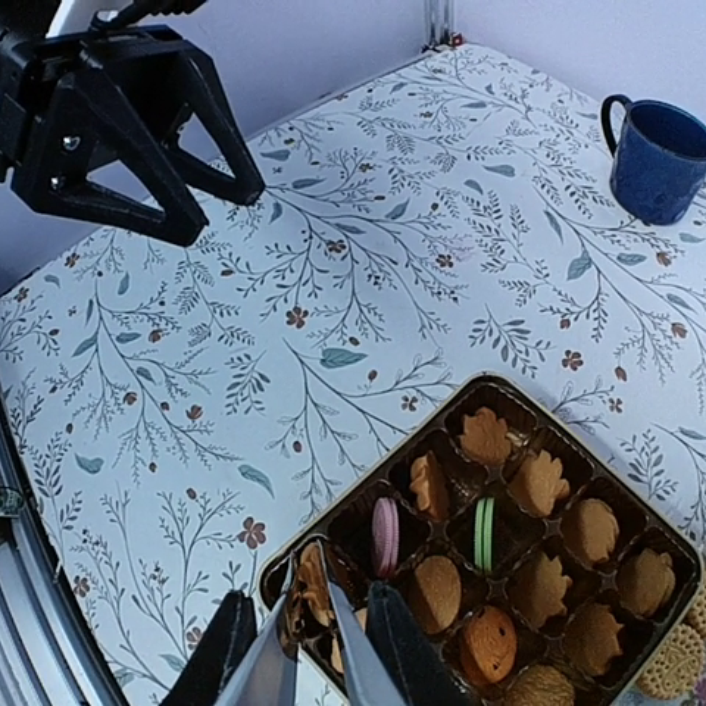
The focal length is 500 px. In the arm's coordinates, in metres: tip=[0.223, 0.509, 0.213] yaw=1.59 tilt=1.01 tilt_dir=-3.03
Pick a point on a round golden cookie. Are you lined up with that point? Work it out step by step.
Round golden cookie: pixel (669, 675)
Going straight down, the gripper lands at: (365, 620)
Gap right in the picture: about 0.179 m
Gap up in the picture: about -0.064 m
Picture right, in the arm's axes = (cos(yaw), sin(yaw)) = (cos(1.59), sin(1.59)) = (-0.019, 1.000)
Picture up, in the arm's axes = (-sin(yaw), cos(yaw)) = (-1.000, -0.019)
Move = gap right * picture right + gap up * picture up = 0.179 * (-0.019, 1.000) + (-0.064) * (-1.000, -0.019) = (0.061, 0.180) m
Goal = tip + move = (0.223, 0.509) + (0.061, 0.180) = (0.284, 0.689) m
Distance to move = sqrt(0.061^2 + 0.180^2) = 0.190 m
Lined up (within 0.02 m)? 0.190 >= 0.02, so no
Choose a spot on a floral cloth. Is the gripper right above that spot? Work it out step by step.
Floral cloth: pixel (199, 393)
Going straight down, the gripper lands at: (365, 620)
Gap right in the picture: about -0.110 m
Gap up in the picture: about 0.159 m
Picture right, in the arm's axes = (cos(yaw), sin(yaw)) = (cos(1.59), sin(1.59)) = (-0.019, 1.000)
Picture up, in the arm's axes = (-sin(yaw), cos(yaw)) = (-1.000, -0.019)
Move = gap right * picture right + gap up * picture up = -0.110 * (-0.019, 1.000) + 0.159 * (-1.000, -0.019) = (-0.157, -0.113) m
Goal = tip + move = (0.223, 0.509) + (-0.157, -0.113) = (0.066, 0.396) m
Distance to move = sqrt((-0.157)^2 + (-0.113)^2) = 0.193 m
Lined up (within 0.02 m)? 0.193 >= 0.02, so no
